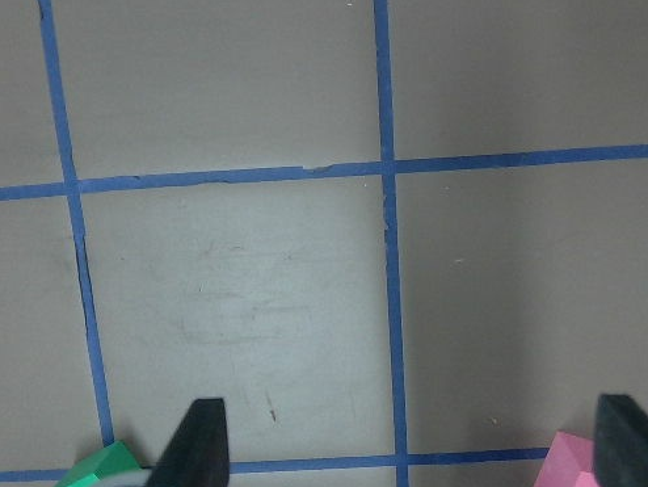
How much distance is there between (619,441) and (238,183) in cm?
38.1

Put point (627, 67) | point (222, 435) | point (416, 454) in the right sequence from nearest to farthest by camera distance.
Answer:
point (222, 435) → point (627, 67) → point (416, 454)

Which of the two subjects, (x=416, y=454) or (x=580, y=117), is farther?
(x=416, y=454)

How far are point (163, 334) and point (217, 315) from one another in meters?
0.046

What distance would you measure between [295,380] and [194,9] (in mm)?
292

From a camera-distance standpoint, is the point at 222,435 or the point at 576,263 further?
the point at 576,263

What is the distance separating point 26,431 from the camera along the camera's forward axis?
1.686ft

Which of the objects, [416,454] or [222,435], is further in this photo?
[416,454]

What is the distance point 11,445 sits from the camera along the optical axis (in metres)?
0.517

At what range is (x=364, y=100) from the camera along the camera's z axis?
17.85 inches

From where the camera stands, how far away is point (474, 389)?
0.478 m

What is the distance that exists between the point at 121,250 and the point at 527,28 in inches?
13.77

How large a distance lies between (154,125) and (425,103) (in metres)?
0.205

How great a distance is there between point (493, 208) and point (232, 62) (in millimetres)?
224

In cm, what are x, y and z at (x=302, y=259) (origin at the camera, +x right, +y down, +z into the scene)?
(-1.7, 1.2, 47.5)

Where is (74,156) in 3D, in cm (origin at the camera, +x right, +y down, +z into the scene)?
(-19.0, -6.6, 47.7)

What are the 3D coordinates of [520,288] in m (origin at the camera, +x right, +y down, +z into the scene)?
(0.153, 0.035, 0.463)

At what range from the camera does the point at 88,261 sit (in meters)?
0.488

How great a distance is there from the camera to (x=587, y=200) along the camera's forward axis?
45.0cm

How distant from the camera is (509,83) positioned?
44.3 cm

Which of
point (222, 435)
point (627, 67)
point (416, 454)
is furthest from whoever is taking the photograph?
point (416, 454)

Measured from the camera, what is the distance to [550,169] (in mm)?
449

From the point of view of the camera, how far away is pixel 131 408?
1.655 ft
